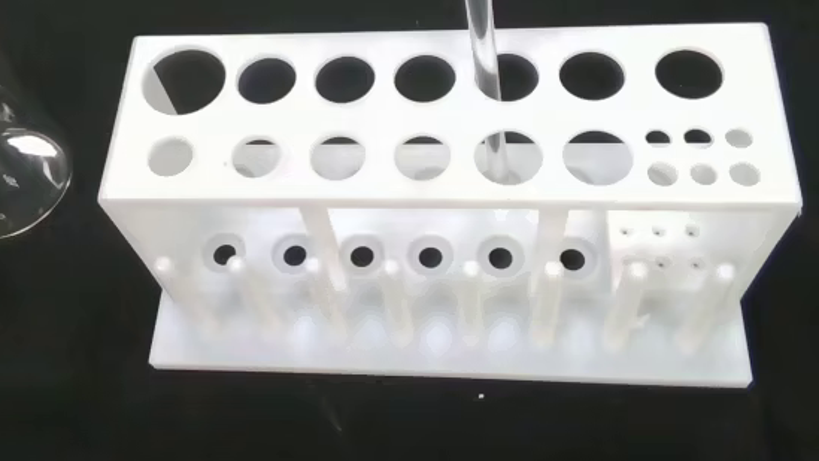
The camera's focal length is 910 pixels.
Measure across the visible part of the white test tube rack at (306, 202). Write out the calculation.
Real size: about 13.1 cm
Opposite edges: (450, 32), (450, 375)
Apparent size = 375 - 32 = 343 px
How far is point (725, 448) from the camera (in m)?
0.33
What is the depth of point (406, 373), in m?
0.35
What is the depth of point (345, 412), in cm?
35.2
